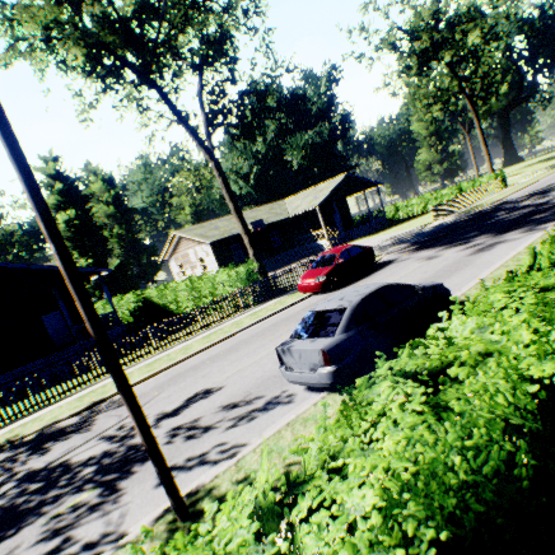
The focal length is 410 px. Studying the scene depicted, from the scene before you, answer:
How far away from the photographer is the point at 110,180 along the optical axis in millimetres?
72672

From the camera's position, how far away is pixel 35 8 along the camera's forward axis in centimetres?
2053

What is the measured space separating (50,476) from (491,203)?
1322 inches

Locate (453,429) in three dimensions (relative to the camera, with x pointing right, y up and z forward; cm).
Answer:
(106, -91, 229)

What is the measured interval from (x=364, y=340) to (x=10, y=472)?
30.6ft

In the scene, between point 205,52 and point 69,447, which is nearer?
point 69,447

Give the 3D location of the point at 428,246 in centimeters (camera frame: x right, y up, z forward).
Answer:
(838, 165, 2233)

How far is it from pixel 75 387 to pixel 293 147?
4735cm

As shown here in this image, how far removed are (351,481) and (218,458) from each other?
18.2ft

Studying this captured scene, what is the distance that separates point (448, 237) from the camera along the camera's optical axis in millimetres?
22958

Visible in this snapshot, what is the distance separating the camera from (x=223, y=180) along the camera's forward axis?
79.5 ft

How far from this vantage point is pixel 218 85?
23.9m

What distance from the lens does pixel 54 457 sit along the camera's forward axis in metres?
10.1

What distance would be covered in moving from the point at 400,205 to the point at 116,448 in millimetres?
47571

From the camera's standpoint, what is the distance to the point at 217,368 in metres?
13.0

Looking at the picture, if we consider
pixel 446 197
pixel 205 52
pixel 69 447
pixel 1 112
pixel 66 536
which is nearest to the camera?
pixel 1 112

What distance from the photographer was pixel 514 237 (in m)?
17.0

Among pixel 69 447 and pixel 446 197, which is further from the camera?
pixel 446 197

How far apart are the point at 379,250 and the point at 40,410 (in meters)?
21.2

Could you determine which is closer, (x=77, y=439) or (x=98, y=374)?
(x=77, y=439)

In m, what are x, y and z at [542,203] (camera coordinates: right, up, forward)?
(15.69, 4.32, 23.65)

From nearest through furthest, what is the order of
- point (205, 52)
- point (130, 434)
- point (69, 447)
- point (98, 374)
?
1. point (130, 434)
2. point (69, 447)
3. point (98, 374)
4. point (205, 52)

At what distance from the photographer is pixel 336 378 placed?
7.58 meters
